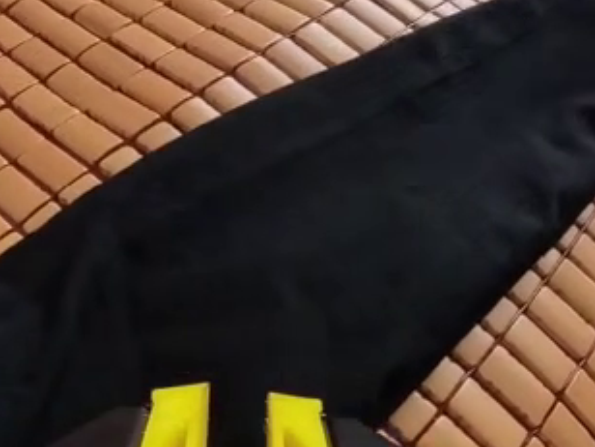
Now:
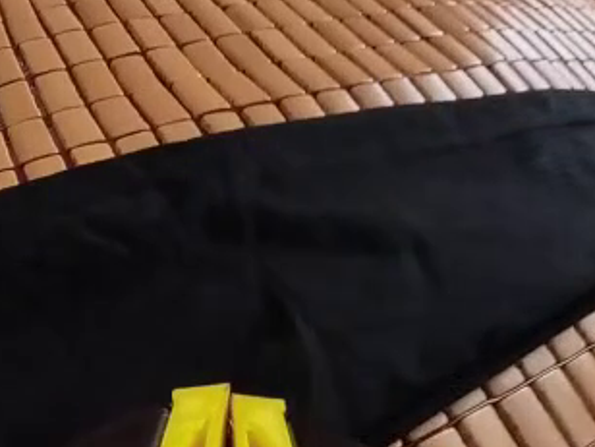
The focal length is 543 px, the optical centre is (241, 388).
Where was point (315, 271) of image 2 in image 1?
[271, 306]
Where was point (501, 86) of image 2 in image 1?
[391, 17]
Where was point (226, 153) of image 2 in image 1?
[146, 195]
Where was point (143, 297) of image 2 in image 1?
[119, 396]
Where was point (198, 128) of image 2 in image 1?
[97, 177]
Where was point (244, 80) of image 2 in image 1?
[124, 100]
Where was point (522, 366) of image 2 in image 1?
[488, 325]
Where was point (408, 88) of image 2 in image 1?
[294, 50]
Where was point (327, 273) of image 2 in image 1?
[282, 304]
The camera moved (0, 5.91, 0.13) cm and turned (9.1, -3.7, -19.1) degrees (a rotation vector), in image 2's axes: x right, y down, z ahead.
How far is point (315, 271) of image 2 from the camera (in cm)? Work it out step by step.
Match in image 1: (271, 306)
Lens distortion: small
Without the rotation = (271, 306) rotated by (-9.1, 3.7, 19.1) degrees = (316, 411)
Parallax in y = 411 - 271 = 140 px
Pixels from centre = 411 - 388 = 23 px
Depth = (focal length · move down - pixels from centre · move ahead) / parallax = (543 · 5.91 - 23 · 0.13) / 140 = (3209.13 - 2.99) / 140 = 3206.14 / 140 = 22.9 cm
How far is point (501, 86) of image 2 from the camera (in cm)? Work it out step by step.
Match in image 1: (391, 17)
Lens distortion: too large to triangulate
Depth by eye ≈ 31.1 cm
